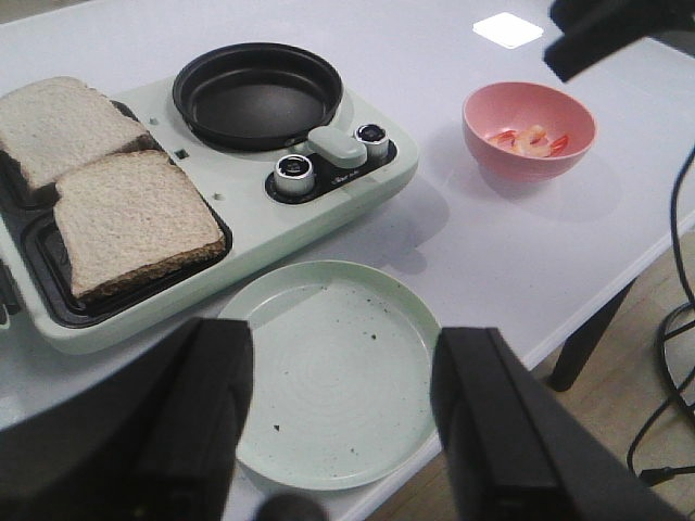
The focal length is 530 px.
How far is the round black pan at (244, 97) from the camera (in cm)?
51.1
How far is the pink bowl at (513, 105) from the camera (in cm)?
54.2
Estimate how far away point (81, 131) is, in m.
0.483
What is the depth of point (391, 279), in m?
0.447
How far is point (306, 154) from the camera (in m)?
0.492
